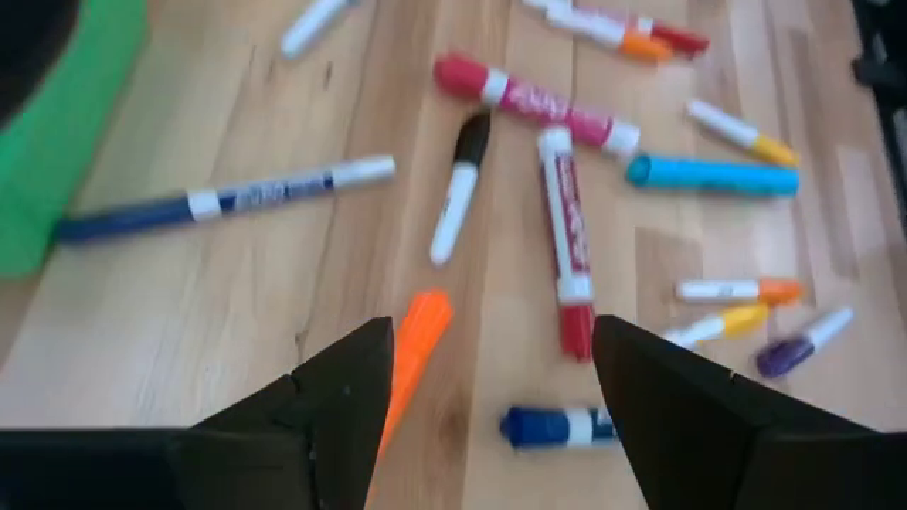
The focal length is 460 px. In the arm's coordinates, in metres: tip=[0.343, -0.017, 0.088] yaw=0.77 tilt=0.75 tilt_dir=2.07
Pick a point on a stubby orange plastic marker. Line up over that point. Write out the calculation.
Stubby orange plastic marker: at (430, 316)
Where the gripper would land: (425, 382)
Error right in the picture ~ -0.001 m
Error up in the picture ~ 0.026 m
Picture right, in the arm's axes = (cos(yaw), sin(yaw)) = (cos(0.77), sin(0.77)) = (0.718, 0.696)
Picture up, in the arm's axes = (-sin(yaw), cos(yaw)) = (-0.696, 0.718)
Move = error right * picture right + error up * picture up = -0.001 * (0.718, 0.696) + 0.026 * (-0.696, 0.718) = (-0.019, 0.018) m
New position = tip + move = (0.343, -0.017) + (-0.019, 0.018) = (0.324, 0.001) m
Length of the move = sqrt((-0.019)**2 + 0.018**2) = 0.026 m
Lined up to begin with (within 0.02 m)? 0.026 >= 0.02, so no
